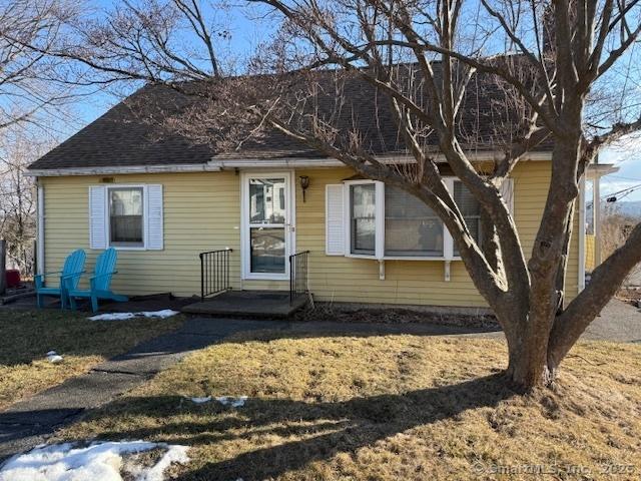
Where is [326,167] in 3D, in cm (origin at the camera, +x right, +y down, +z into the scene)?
(9, -124, 825)

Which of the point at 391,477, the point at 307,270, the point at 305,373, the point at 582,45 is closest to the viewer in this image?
the point at 391,477

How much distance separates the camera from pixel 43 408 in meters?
4.02

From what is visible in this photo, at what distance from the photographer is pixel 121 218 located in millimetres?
9516

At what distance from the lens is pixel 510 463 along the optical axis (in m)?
3.12

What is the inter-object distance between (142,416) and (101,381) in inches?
45.8

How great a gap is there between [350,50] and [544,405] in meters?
3.36

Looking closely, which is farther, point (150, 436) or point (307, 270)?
point (307, 270)

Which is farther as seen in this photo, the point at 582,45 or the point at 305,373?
the point at 305,373

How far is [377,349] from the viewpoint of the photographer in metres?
5.69

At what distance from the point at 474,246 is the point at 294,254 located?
457 centimetres

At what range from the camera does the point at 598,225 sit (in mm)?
9016

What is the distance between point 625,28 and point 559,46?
103 cm

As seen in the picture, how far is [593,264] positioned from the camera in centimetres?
1188

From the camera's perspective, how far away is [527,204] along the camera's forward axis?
7.58 m

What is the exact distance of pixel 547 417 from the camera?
377 cm

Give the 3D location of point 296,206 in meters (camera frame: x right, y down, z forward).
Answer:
(-0.42, -0.60, 8.57)

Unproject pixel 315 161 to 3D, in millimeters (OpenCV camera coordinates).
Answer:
(-74, -1291, 7926)

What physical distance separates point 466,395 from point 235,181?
5963 millimetres

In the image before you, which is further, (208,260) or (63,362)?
(208,260)

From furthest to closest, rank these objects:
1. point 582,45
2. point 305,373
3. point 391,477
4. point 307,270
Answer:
1. point 307,270
2. point 305,373
3. point 582,45
4. point 391,477

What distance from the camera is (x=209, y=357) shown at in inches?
208

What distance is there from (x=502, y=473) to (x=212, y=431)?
1.99 metres
